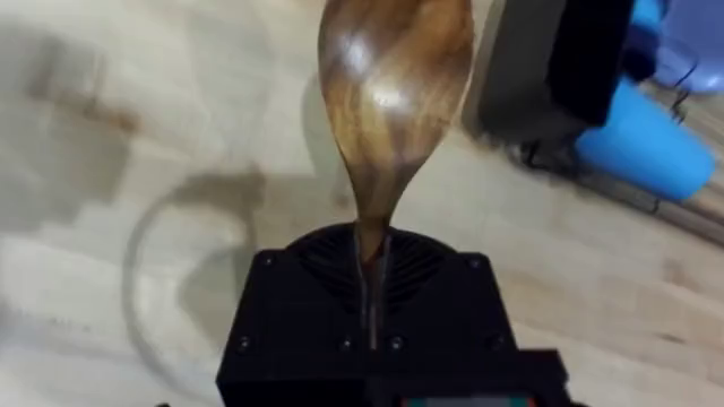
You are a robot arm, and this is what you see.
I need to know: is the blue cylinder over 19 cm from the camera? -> yes
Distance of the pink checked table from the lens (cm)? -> I don't see any pink checked table in this image.
